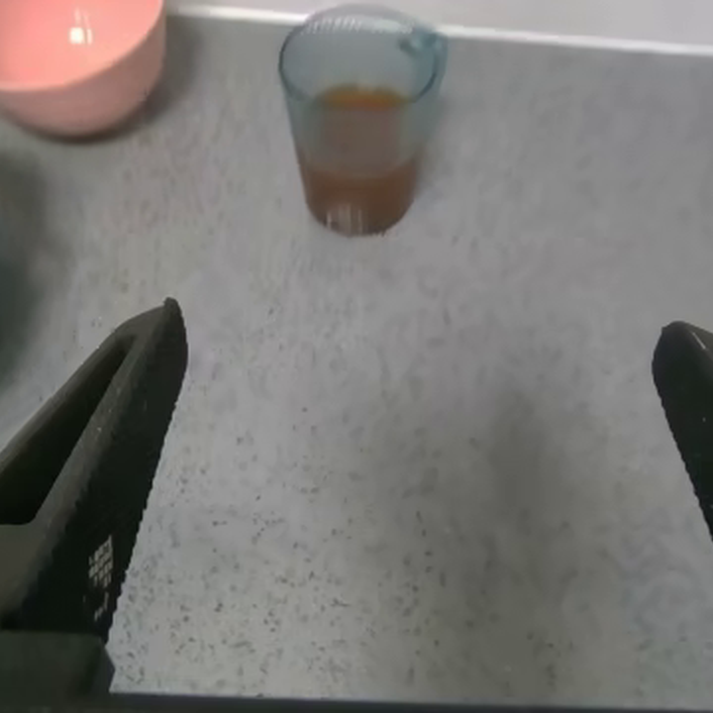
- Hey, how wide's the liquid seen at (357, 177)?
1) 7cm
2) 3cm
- 1) 7cm
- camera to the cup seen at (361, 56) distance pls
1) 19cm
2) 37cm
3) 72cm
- 2) 37cm
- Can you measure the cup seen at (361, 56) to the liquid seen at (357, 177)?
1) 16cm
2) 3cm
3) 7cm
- 3) 7cm
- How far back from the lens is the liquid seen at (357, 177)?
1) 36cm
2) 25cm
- 1) 36cm
